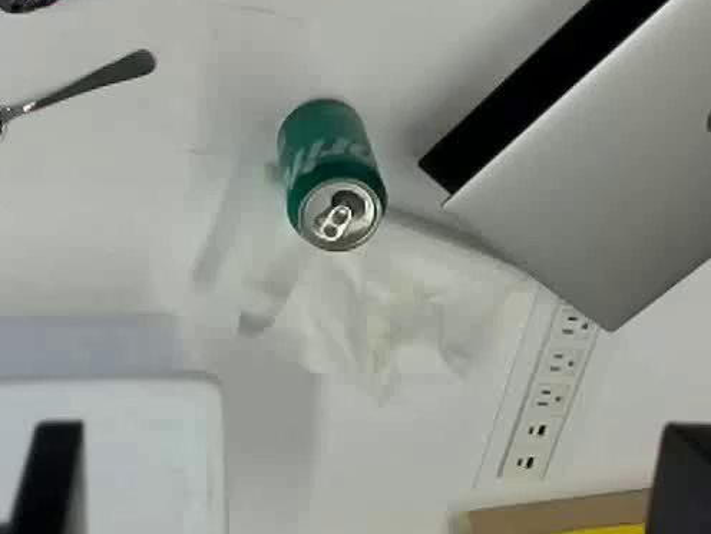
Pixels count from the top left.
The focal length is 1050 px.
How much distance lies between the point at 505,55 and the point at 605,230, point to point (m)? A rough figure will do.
0.16
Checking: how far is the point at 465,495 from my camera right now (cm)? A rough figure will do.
102
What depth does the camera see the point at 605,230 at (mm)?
841
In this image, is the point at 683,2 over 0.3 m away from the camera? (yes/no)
yes
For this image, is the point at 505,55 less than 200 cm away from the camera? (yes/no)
yes
